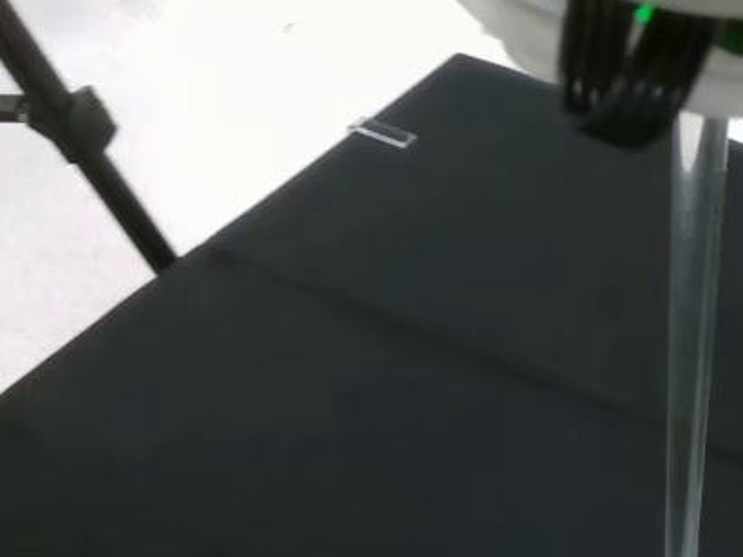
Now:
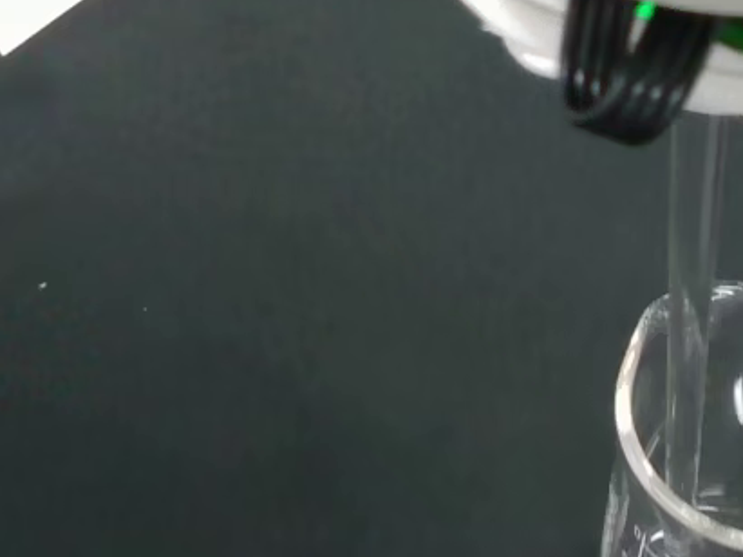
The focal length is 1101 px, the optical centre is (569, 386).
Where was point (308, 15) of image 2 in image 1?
[217, 364]
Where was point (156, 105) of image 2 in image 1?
[103, 439]
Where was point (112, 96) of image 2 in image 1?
[69, 433]
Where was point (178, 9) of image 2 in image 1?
[117, 363]
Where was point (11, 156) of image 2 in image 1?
out of view
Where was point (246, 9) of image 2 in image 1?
[170, 361]
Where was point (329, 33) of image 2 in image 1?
[234, 378]
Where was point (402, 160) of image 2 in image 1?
[289, 474]
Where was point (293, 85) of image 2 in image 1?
[207, 420]
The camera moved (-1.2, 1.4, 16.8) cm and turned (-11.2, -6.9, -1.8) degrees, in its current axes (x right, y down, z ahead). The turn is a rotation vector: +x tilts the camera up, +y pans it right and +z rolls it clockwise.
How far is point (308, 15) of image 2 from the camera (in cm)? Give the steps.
Same point in image 1: (217, 364)
Lens distortion: small
Without the rotation = (217, 364) rotated by (11.2, 6.9, 1.8) degrees = (356, 140)
Parallax in y = 140 − 15 = 125 px
Pixels from centre = 140 − 386 = -246 px
Depth = (focal length × move down − pixels from centre × move ahead) ÷ parallax = (1101 × 1.4 − (-246) × 16.8) ÷ 125 = (1541.4 − (-4132.8)) ÷ 125 = 5674.2 ÷ 125 = 45.4 cm
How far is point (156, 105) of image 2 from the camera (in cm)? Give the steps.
Same point in image 1: (103, 439)
Lens distortion: small
Without the rotation = (103, 439) rotated by (11.2, 6.9, 1.8) degrees = (251, 212)
Parallax in y = 212 − 105 = 107 px
Pixels from centre = 212 − 386 = -174 px
Depth = (focal length × move down − pixels from centre × move ahead) ÷ parallax = (1101 × 1.4 − (-174) × 16.8) ÷ 107 = (1541.4 − (-2923.2)) ÷ 107 = 4464.6 ÷ 107 = 41.7 cm
